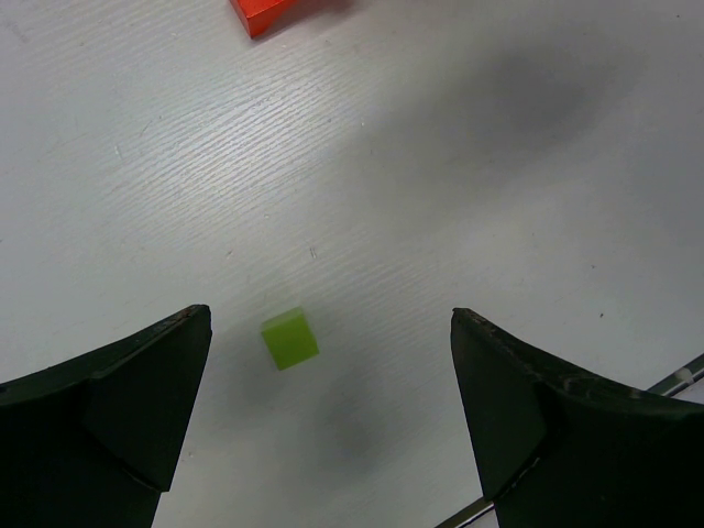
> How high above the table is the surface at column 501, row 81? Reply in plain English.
It's 0.0 centimetres up.
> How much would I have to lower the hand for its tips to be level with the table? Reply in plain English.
The tips are 11.2 centimetres up.
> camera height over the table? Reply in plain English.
It's 25.8 centimetres up.
